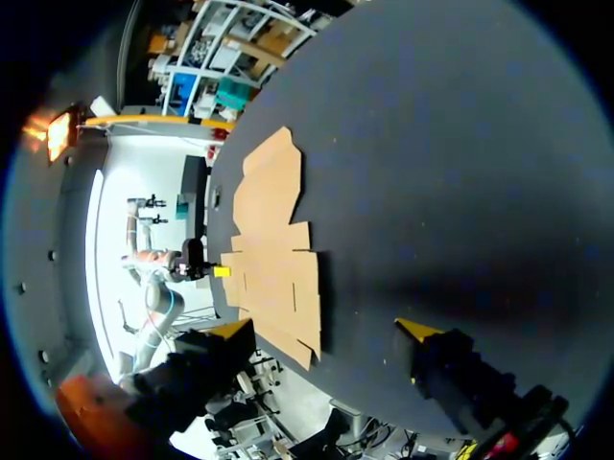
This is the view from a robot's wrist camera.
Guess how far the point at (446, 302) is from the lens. 13.7 cm, roughly.
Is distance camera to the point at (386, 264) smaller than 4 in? no
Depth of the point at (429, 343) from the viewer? About 6.7 cm.
